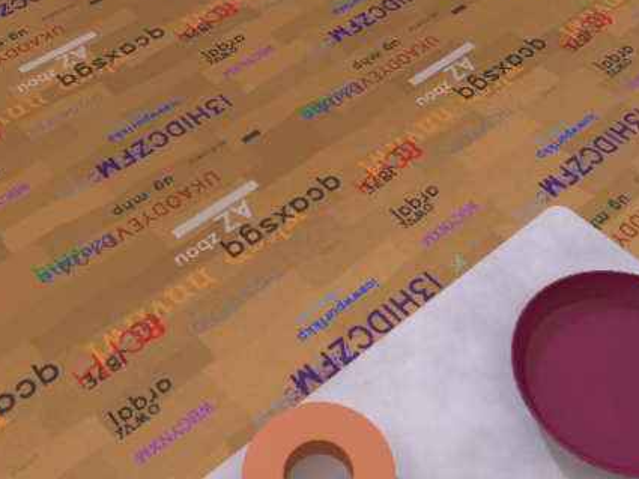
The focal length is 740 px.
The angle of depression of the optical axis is 53 degrees.
